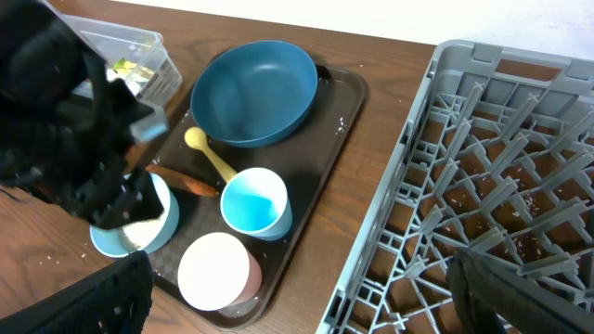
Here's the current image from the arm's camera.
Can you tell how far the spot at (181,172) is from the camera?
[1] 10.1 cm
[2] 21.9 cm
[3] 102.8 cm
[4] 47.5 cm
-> [4] 47.5 cm
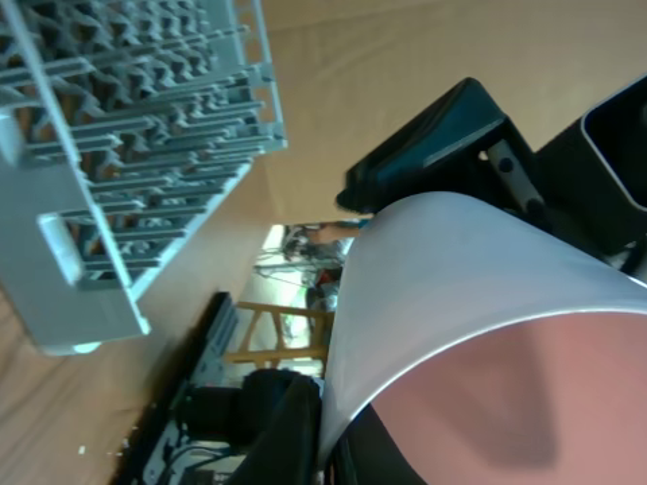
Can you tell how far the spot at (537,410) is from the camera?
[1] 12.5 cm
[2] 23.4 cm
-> [1] 12.5 cm
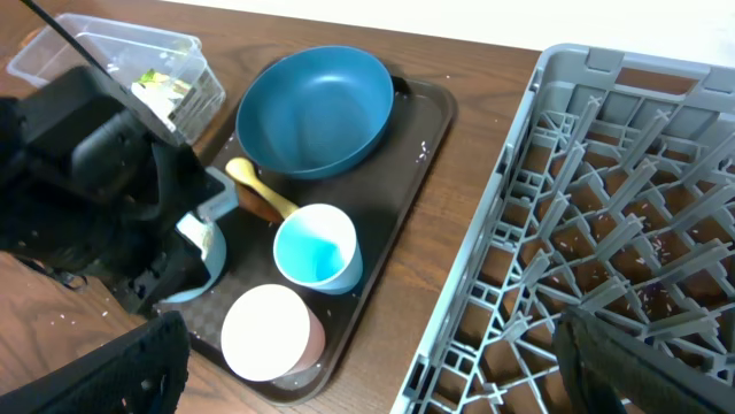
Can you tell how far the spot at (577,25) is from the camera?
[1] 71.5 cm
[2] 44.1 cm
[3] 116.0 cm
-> [2] 44.1 cm
